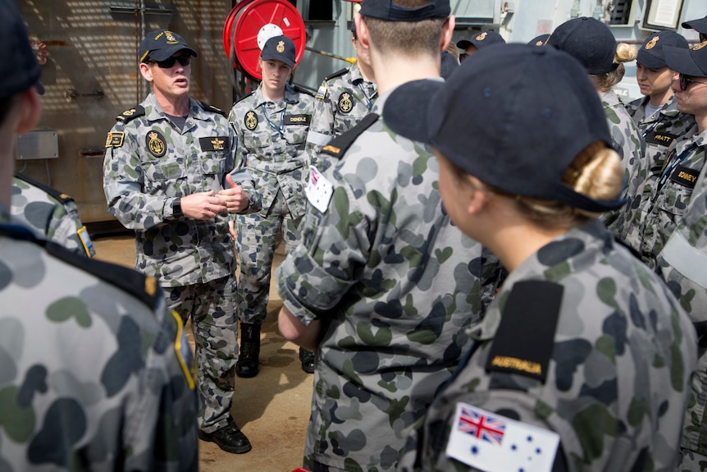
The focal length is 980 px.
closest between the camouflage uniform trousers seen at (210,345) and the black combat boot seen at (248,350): camouflage uniform trousers
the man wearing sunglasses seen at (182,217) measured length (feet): 6
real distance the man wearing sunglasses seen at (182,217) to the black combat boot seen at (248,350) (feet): 4
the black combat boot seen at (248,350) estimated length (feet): 1
